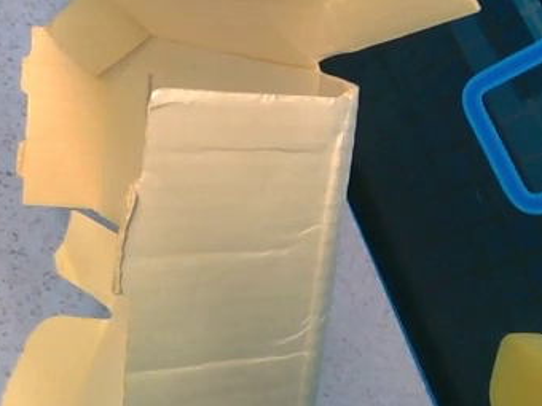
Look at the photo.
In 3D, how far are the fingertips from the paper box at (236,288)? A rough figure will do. around 0.02 m
